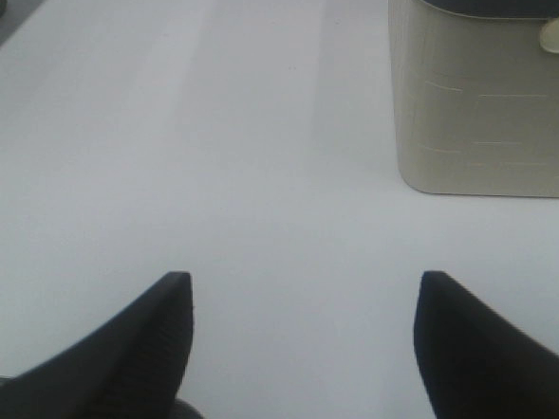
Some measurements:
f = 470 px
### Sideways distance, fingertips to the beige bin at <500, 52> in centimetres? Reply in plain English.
The side-to-side move that centers the gripper on the beige bin at <500, 52> is 12.5 centimeters right.

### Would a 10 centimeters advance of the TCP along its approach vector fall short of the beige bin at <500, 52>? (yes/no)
Yes.

